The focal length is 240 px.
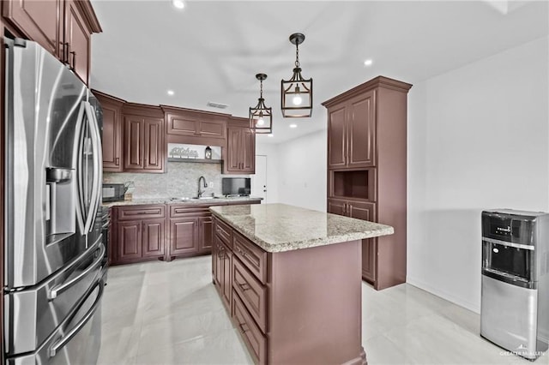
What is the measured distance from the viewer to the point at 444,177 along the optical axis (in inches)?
108

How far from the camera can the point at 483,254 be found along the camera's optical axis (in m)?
2.04

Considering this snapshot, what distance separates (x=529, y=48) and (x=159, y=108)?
4633 mm

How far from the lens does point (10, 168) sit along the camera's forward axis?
0.96 m

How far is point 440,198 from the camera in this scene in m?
2.78

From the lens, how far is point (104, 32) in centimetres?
201

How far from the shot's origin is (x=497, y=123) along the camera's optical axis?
7.58 feet

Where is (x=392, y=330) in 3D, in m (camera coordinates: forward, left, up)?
(2.11, -1.03, -1.29)

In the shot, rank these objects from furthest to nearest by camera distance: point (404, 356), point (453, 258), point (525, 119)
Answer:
point (453, 258) → point (525, 119) → point (404, 356)

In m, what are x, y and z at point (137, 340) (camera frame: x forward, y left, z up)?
(1.96, 1.11, -1.29)

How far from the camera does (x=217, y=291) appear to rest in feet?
9.15

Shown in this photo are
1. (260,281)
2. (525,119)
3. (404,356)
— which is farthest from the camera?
(525,119)

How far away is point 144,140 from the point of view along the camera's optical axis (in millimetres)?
4004

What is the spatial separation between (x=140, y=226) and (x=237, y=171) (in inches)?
74.6

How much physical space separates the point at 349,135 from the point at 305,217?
1669 millimetres

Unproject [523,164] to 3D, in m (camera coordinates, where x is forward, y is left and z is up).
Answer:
(2.14, -2.21, 0.16)

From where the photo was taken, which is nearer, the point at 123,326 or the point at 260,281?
the point at 260,281

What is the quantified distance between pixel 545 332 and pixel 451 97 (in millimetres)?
2254

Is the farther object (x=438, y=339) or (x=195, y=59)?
(x=195, y=59)

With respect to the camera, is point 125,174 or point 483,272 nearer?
point 483,272

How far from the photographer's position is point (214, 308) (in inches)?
96.8

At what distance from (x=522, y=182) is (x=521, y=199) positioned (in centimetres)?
15

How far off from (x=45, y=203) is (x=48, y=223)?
0.09 metres
